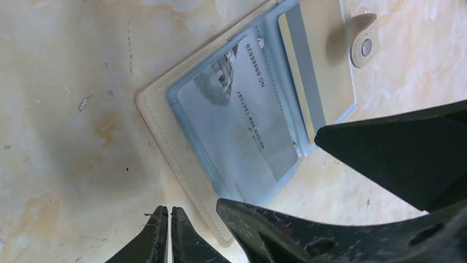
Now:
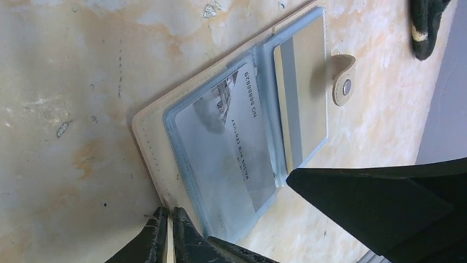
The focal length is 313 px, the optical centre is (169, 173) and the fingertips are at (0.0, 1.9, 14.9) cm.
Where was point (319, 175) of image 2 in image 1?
[347, 129]
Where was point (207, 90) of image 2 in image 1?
[207, 66]
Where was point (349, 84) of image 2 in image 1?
[369, 44]
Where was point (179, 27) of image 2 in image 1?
[182, 4]
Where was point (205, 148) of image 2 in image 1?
[212, 120]
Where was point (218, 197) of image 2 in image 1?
[232, 167]
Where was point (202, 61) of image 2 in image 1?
[209, 34]
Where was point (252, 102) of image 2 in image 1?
[258, 73]
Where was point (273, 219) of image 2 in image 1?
[303, 185]
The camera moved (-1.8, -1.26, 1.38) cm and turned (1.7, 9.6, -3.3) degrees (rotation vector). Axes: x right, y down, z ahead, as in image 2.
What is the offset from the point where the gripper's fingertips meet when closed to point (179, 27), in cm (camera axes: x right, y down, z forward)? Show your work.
Match in image 1: (182, 4)
Lens distortion: small
Without the rotation = (182, 4) rotated by (-1.7, -9.6, 3.3) degrees = (139, 15)
Parallax in x = 139 − 179 = -40 px
Pixels from centre = 139 − 169 = -30 px
Depth = (focal length × move right − pixels from centre × move ahead) ÷ parallax = (313 × (-1.8) − (-30) × 1.38) ÷ (-40) = (-563.4 − (-41.4)) ÷ (-40) = -522 ÷ (-40) = 13.1 cm
Right of the camera = (x − centre x) × depth ÷ focal length = (179 − 169) × 13.1 ÷ 313 = 0.4 cm
Down from the camera = (y − centre y) × depth ÷ focal length = (27 − 173) × 13.1 ÷ 313 = -6.1 cm
Offset = (right, down, depth) − fingertips = (0.4, -6.1, 13.1) − (0.0, 1.9, 14.9) = (0.4, -8.0, -1.8) cm
Would the fingertips close on that exact spot? no
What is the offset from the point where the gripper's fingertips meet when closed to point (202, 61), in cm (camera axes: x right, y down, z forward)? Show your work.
Match in image 1: (209, 34)
Lens distortion: small
Without the rotation = (209, 34) rotated by (-1.7, -9.6, 3.3) degrees = (164, 47)
Parallax in x = 164 − 202 = -38 px
Pixels from centre = 164 − 169 = -5 px
Depth = (focal length × move right − pixels from centre × move ahead) ÷ parallax = (313 × (-1.8) − (-5) × 1.38) ÷ (-38) = (-563.4 − (-6.9)) ÷ (-38) = -556.5 ÷ (-38) = 14.6 cm
Right of the camera = (x − centre x) × depth ÷ focal length = (202 − 169) × 14.6 ÷ 313 = 1.5 cm
Down from the camera = (y − centre y) × depth ÷ focal length = (61 − 173) × 14.6 ÷ 313 = -5.2 cm
Offset = (right, down, depth) − fingertips = (1.5, -5.2, 14.6) − (0.0, 1.9, 14.9) = (1.5, -7.1, -0.3) cm
Would the fingertips close on that exact spot? no
